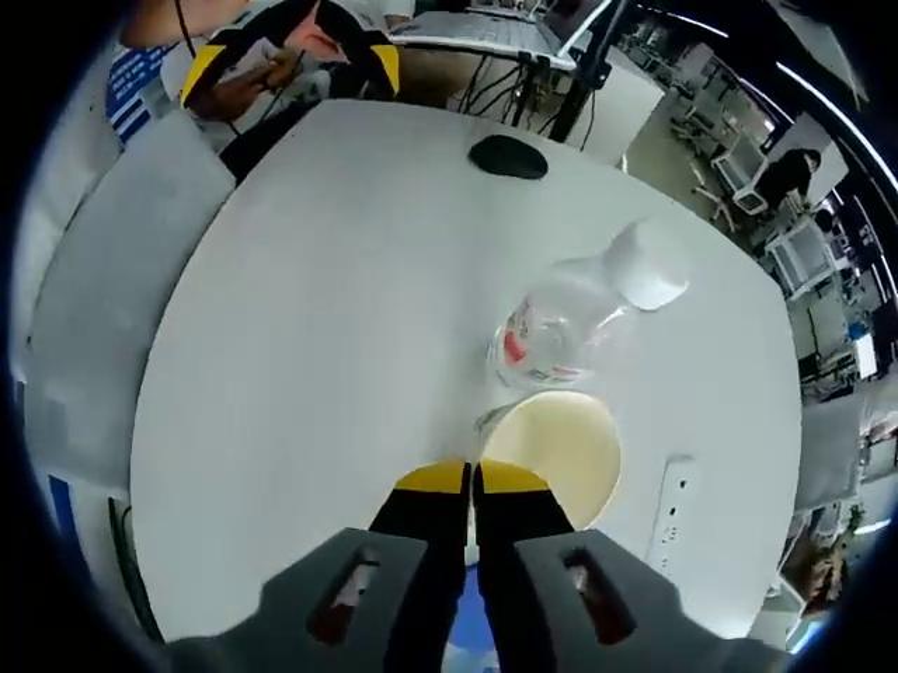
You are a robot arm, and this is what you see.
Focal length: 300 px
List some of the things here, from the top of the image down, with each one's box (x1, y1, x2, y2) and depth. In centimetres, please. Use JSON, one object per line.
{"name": "black computer mouse", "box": [469, 135, 549, 179], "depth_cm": 31.8}
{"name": "clear plastic bottle", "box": [490, 220, 688, 390], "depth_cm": 12.6}
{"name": "white power strip", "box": [647, 456, 697, 579], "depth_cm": 23.0}

